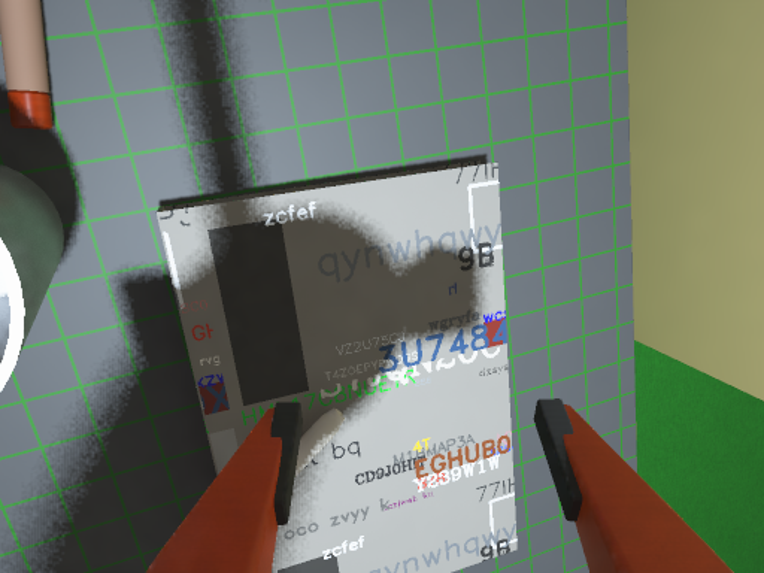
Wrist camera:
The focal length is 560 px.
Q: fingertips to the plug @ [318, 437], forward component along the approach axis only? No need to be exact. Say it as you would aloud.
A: seven centimetres
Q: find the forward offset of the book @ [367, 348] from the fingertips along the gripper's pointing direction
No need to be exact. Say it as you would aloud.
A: ten centimetres
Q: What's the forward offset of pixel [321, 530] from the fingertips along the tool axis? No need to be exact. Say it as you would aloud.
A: seven centimetres
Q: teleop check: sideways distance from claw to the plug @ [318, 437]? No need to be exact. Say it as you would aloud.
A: four centimetres left
